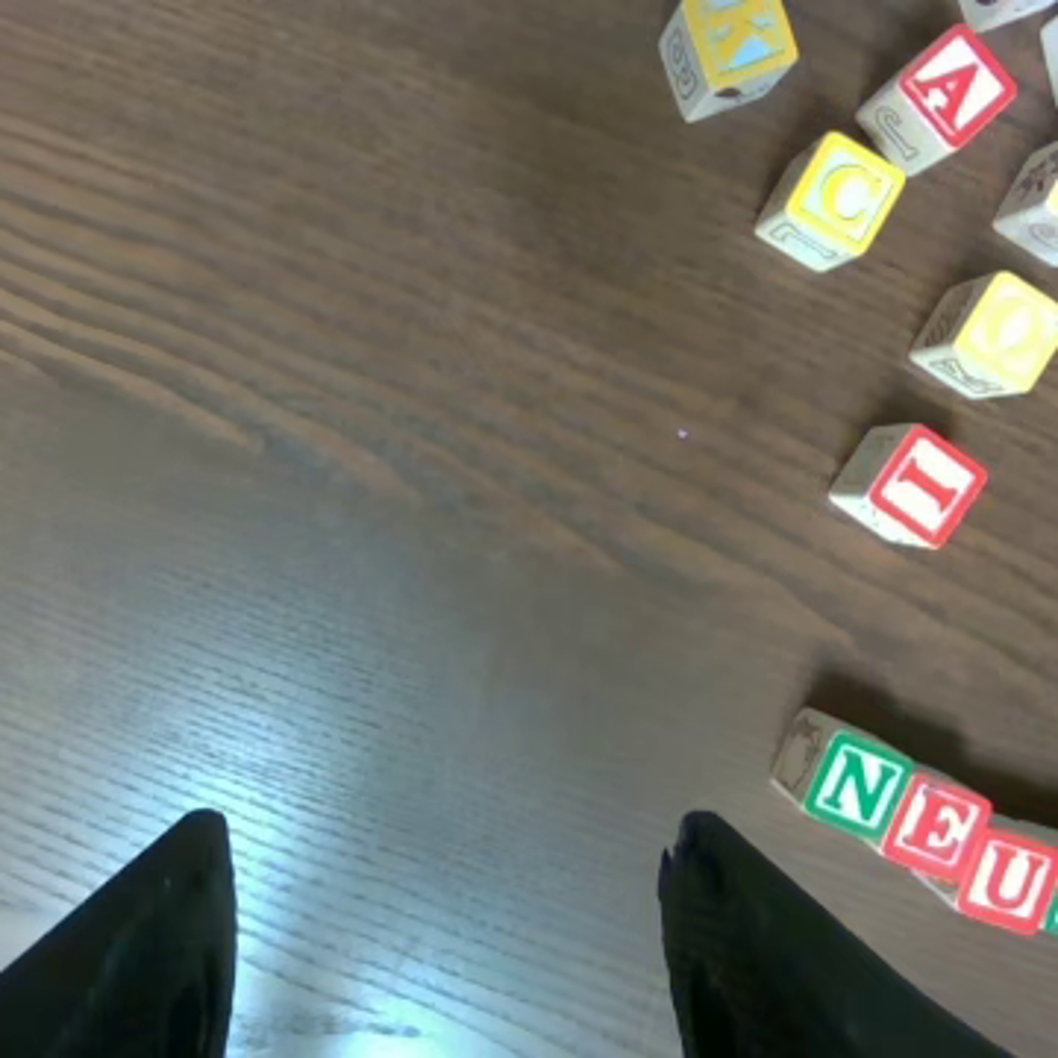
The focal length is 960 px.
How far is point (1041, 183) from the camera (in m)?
0.31
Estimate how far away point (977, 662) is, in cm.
34.1
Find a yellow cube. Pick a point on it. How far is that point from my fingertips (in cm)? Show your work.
Where the fingertips would meet: at (432, 867), depth: about 9.5 cm
Yellow cube: at (1000, 324), depth: about 30.3 cm
Ahead = object depth - fingertip depth = 30.3 - 9.5 = 20.8 cm
Right of the fingertips: about 17.9 cm
Down from the fingertips: about -9.9 cm
Straight-line distance = sqrt(ahead^2 + right^2 + down^2) = sqrt(20.8^2 + 17.9^2 + (-9.9)^2) = 29.2 cm
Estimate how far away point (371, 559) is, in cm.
33.3
